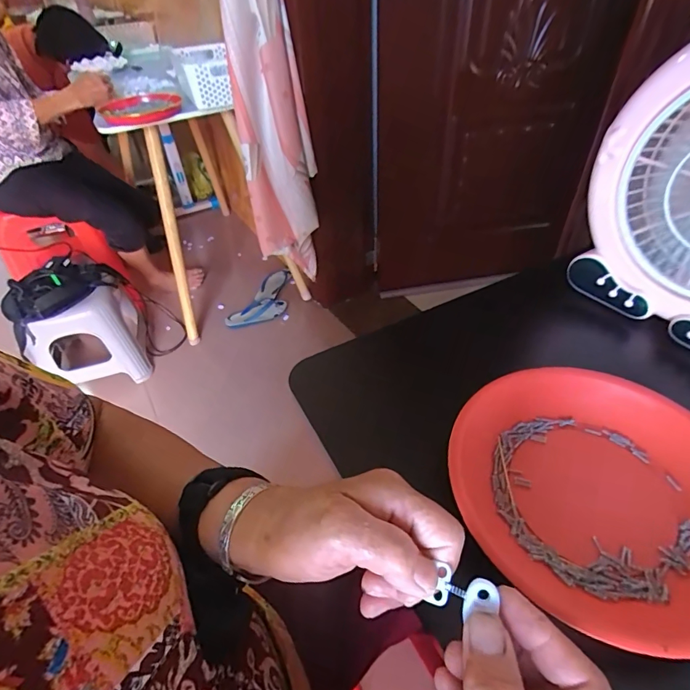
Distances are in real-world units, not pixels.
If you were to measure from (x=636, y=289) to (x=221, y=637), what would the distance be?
457 mm

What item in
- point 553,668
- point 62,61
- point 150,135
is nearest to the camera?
point 553,668

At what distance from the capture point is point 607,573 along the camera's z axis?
265 mm

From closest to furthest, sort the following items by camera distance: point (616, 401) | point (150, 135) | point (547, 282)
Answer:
point (616, 401) → point (547, 282) → point (150, 135)

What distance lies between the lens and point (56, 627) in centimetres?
16.6

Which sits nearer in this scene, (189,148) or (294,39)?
(294,39)

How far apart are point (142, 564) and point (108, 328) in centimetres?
124.7

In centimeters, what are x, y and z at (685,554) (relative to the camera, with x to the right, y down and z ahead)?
(21.6, 13.3, 27.2)

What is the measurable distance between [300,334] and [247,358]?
0.729 feet

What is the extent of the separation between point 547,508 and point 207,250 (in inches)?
78.02

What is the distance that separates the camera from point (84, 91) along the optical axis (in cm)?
119.5

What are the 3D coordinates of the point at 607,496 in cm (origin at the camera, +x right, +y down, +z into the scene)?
(18.6, 10.7, 30.2)

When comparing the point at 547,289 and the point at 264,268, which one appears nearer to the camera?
the point at 547,289

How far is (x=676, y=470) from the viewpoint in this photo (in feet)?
1.020

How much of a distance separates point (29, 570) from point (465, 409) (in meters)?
0.273

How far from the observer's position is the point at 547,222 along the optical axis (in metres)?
1.582

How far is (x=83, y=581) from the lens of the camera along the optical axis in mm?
180

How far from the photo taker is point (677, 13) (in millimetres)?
460

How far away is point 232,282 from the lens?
1.986 metres

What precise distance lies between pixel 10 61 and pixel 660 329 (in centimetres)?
174.8

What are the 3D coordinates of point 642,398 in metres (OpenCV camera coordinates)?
(0.234, 0.042, 0.336)

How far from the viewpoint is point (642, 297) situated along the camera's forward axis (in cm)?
41.6

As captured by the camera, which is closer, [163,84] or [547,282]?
[547,282]
